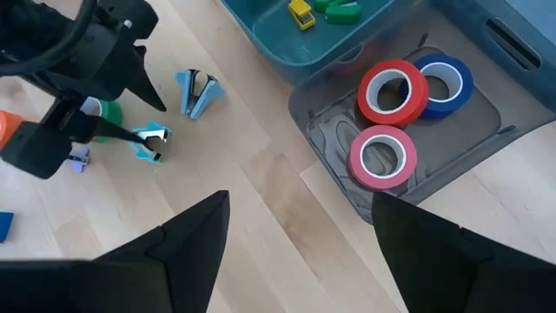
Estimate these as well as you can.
The grey bin located at <341, 165> to the point at <473, 90>, how far? Roughly is fine.
=> 0.16 m.
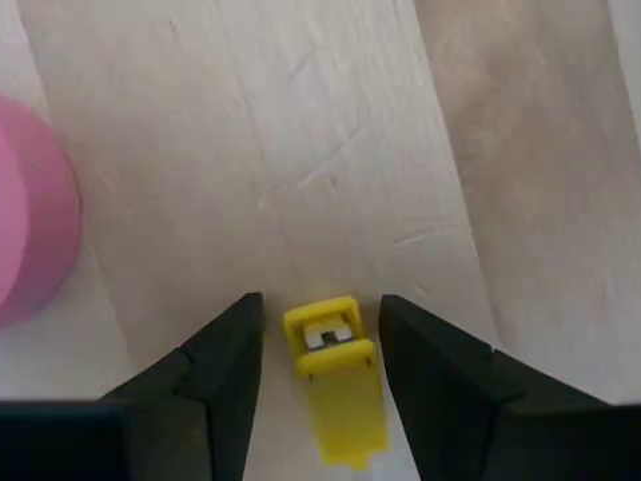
The point at <291, 438> to the desk located at <301, 134>, how far? Roughly is fine.
=> 0.08 m.
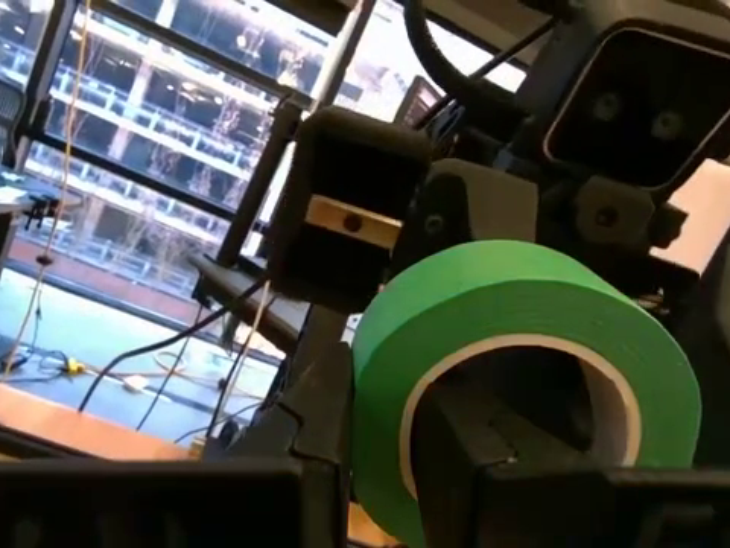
The point at <110, 411> to the point at <423, 433>, how far? Roughly is fine.
=> 2.27 m.
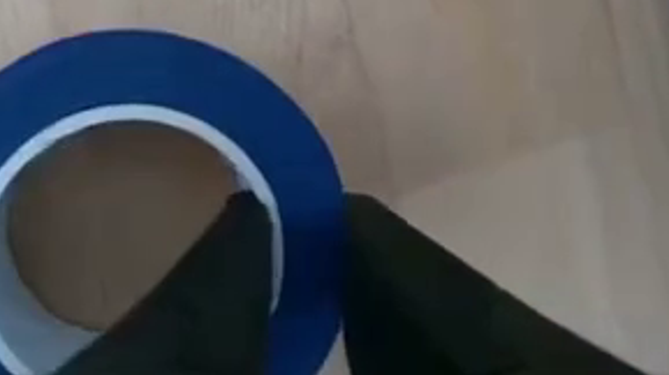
The point at <503, 123> to the point at <137, 216>, how far? Roughly is fine.
=> 0.07 m.
